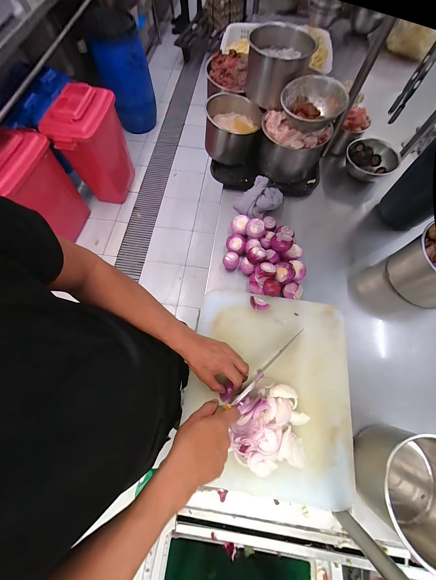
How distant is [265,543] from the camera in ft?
1.301

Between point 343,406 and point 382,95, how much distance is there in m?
1.721

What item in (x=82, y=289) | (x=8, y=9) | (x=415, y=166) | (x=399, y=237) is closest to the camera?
(x=82, y=289)

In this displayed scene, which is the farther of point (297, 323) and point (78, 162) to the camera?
point (78, 162)

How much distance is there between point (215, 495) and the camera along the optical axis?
1.364 ft

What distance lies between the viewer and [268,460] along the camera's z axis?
39.8 cm

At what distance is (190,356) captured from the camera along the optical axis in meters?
0.406

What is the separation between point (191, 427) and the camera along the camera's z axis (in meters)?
0.321

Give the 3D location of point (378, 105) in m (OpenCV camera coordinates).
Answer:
(0.962, -1.104, 1.274)

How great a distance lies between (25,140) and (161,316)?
1.409 m

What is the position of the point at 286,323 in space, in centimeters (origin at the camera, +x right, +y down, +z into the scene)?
(16.4, 8.0, 50.8)

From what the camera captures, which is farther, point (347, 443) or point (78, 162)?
point (78, 162)

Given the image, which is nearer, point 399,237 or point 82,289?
point 82,289

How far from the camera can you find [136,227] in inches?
65.34

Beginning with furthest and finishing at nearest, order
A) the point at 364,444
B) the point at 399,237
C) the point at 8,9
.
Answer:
the point at 8,9 → the point at 399,237 → the point at 364,444

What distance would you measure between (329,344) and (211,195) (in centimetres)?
150.3

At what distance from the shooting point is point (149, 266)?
156.7 centimetres

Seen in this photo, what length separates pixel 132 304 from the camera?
367 millimetres

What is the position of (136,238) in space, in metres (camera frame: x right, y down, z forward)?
(-0.631, -0.402, 1.652)

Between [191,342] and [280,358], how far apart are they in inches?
8.68

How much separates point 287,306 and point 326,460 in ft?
1.031

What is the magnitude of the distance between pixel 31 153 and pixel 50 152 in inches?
3.65

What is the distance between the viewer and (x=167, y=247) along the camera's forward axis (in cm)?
168.7
